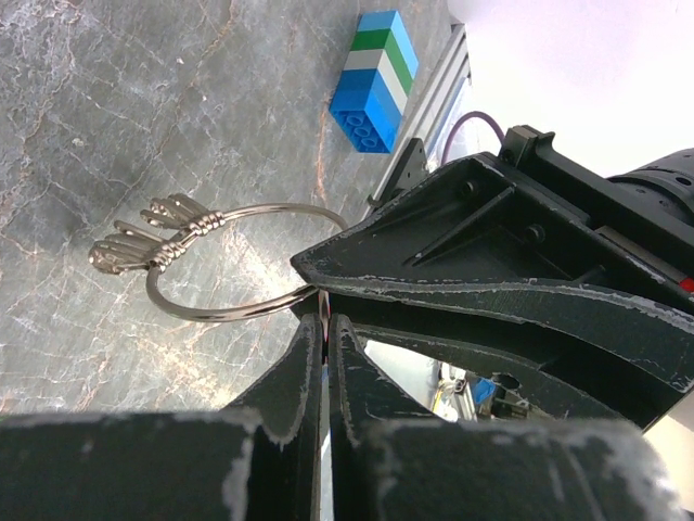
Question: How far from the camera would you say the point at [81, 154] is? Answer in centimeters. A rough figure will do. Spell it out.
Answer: Twenty centimetres

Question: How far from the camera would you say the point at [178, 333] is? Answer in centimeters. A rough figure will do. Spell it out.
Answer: Twenty-seven centimetres

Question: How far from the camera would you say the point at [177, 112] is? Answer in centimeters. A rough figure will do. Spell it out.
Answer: Twenty-five centimetres

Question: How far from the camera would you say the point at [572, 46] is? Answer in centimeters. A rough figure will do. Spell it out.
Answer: Fifty-nine centimetres

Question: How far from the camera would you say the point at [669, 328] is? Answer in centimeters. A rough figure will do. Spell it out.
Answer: Thirteen centimetres

